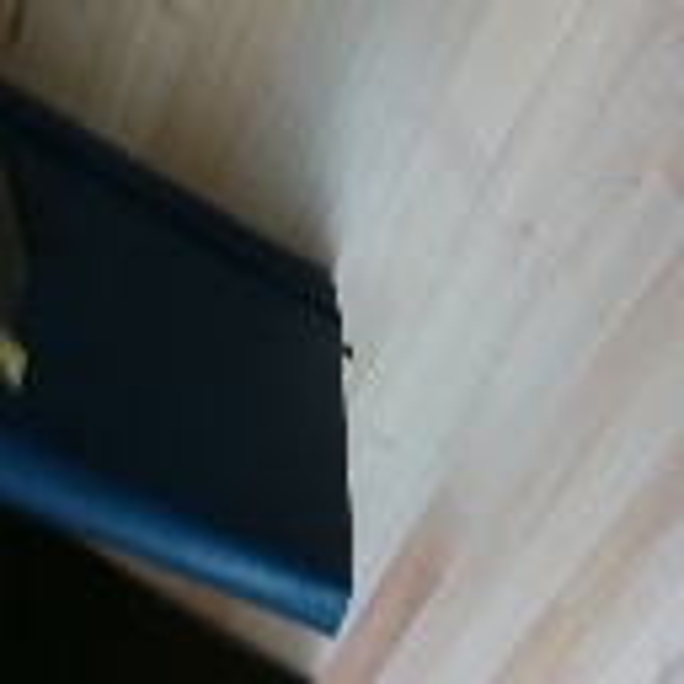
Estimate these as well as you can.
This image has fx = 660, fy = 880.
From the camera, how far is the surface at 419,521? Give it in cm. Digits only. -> 38.0
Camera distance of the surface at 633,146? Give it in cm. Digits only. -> 31.0
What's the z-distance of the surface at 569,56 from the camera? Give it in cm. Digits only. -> 29.7
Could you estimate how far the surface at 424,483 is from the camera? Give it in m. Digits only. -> 0.371
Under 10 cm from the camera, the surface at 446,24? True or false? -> False
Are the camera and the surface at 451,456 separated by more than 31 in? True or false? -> False
